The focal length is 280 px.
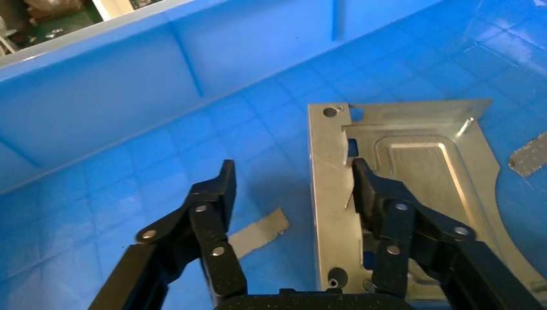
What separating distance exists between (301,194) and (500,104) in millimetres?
198

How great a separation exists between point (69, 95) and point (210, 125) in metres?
0.108

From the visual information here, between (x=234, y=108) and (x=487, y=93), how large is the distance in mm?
234

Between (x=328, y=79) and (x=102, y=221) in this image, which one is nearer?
(x=102, y=221)

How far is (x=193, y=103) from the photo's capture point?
0.878 feet

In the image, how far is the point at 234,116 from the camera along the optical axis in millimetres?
264

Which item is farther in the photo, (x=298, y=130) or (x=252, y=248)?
(x=298, y=130)

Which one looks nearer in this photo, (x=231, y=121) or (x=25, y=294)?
(x=25, y=294)

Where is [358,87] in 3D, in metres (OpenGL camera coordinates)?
(0.082, 0.069, -0.272)

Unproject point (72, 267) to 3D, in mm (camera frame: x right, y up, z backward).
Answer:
(-140, -76, -193)

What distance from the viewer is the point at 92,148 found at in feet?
0.817

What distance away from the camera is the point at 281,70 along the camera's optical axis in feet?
0.965

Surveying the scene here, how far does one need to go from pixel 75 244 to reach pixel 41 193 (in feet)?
0.222

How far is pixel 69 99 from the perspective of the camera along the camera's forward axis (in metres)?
0.210

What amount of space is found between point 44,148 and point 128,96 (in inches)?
3.15

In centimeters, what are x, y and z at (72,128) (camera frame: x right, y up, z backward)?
(-16.4, 2.5, -22.7)

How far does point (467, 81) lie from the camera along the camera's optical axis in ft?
0.870

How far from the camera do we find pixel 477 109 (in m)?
0.222

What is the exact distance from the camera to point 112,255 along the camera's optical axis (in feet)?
0.639

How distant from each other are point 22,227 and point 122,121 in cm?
10.9

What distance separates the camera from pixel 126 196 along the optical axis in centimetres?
22.3
